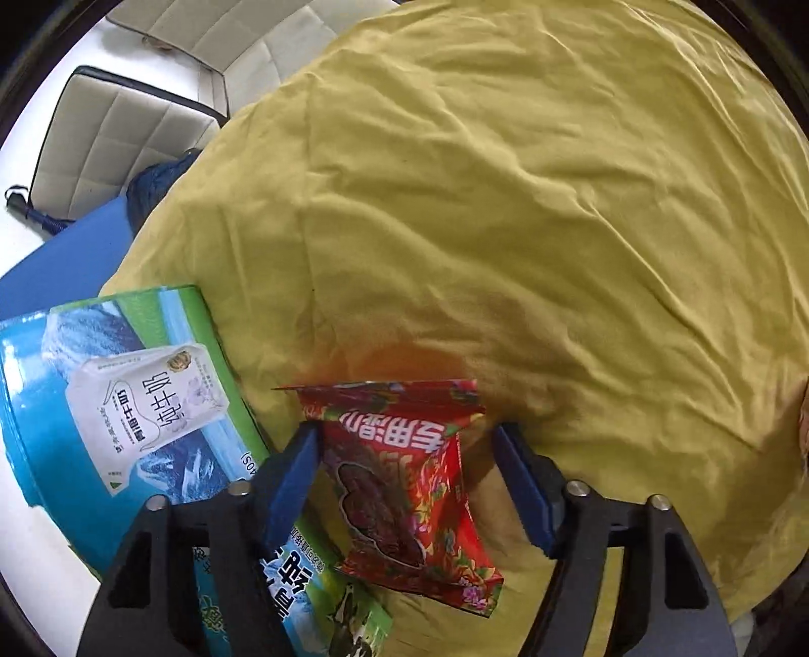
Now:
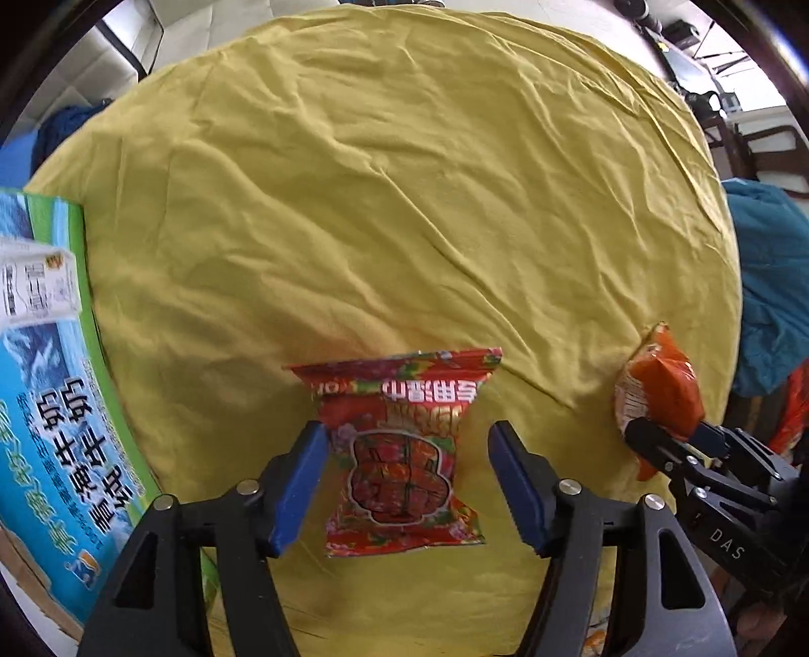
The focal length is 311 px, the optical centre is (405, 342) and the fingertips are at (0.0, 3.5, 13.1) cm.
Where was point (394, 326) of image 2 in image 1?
[616, 397]
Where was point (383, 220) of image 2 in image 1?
[602, 273]
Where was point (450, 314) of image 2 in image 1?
[672, 375]
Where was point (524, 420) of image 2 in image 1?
[719, 474]
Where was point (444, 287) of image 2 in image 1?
[669, 348]
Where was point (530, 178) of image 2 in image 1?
[728, 191]
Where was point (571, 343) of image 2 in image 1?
[769, 383]
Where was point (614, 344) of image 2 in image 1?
[800, 374]
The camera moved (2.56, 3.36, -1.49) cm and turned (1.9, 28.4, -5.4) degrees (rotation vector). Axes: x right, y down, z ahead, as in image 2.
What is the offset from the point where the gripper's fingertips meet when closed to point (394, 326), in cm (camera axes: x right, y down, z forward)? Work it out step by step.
Match in image 1: (616, 397)
Lens distortion: too large to triangulate
Depth ≈ 12.5 cm
Right of the camera = (x − centre x) × depth ÷ focal length = (394 − 405) × 12.5 ÷ 311 = -0.4 cm
Down from the camera = (y − centre y) × depth ÷ focal length = (326 − 342) × 12.5 ÷ 311 = -0.6 cm
Offset = (right, down, depth) − fingertips = (-0.4, -0.6, 12.5) − (0.0, 3.5, 13.1) = (-0.4, -4.1, -0.6) cm
Between the fingers? no
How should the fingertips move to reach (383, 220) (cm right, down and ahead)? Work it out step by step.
Match in image 1: (602, 273)
Lens distortion: significant, but it mostly cancels in the depth
Without the rotation = (602, 273) rotated by (-1.9, -28.4, 5.4) degrees = (430, 303)
Shift in y = 303 − 220 = 83 px
Pixels from centre = 303 − 342 = -39 px
Depth = (focal length × move down − pixels from centre × move ahead) ÷ shift = (311 × 3.36 − (-39) × (-1.49)) ÷ 83 = (1044.96 − 58.11) ÷ 83 = 986.85 ÷ 83 = 11.9 cm
Right of the camera ≈ -0.9 cm
Down from the camera ≈ -4.9 cm
Offset = (right, down, depth) − fingertips = (-0.9, -4.9, 11.9) − (0.0, 3.5, 13.1) = (-0.9, -8.4, -1.2) cm
Between the fingers? no
